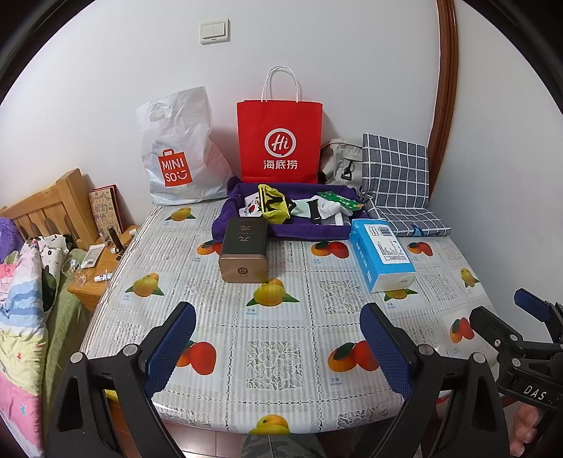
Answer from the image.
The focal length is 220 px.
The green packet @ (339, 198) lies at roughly 21 inches from the camera.
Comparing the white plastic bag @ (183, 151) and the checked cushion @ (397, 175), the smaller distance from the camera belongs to the white plastic bag.
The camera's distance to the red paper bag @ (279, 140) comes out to 21 inches.
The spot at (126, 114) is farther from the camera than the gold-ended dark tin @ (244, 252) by 6 inches.
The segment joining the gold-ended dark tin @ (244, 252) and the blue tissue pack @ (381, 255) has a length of 10 inches.
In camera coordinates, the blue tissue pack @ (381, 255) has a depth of 14 inches.
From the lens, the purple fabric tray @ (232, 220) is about 17 inches away.
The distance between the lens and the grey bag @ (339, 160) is 24 inches.
